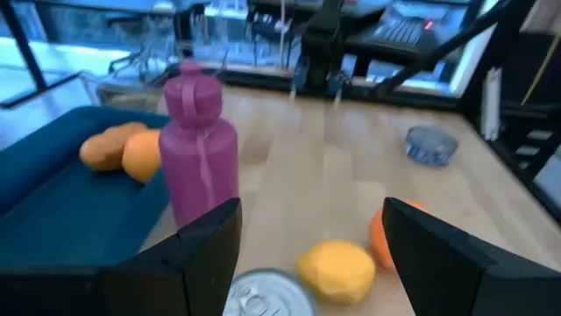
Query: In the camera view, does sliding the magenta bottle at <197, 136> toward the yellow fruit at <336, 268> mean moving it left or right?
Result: right
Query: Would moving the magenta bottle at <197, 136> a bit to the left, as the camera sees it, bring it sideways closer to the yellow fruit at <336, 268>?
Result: no
